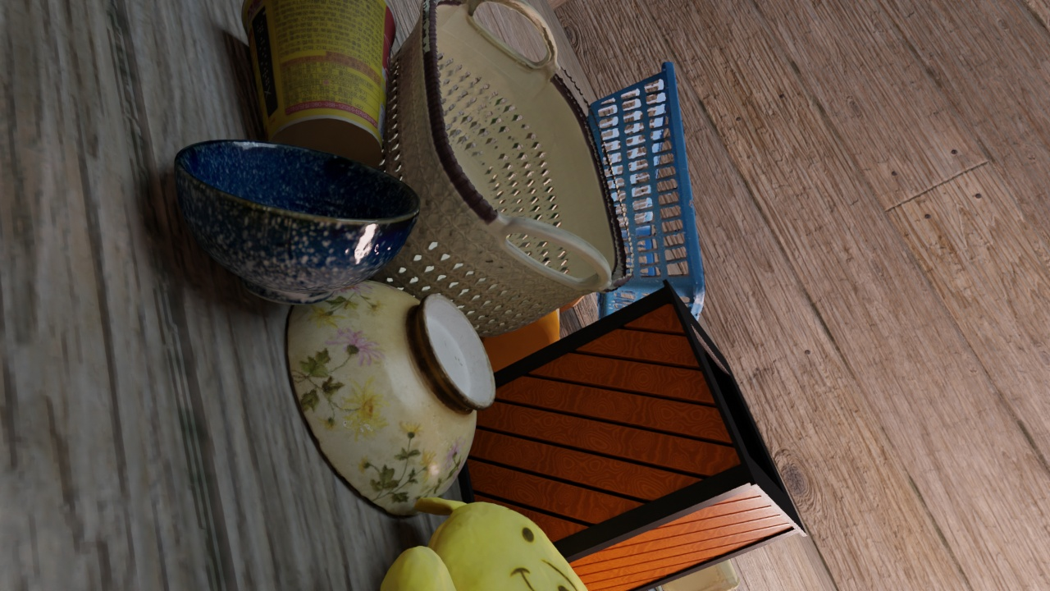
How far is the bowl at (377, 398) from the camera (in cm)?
42.9
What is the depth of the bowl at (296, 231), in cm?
37.4
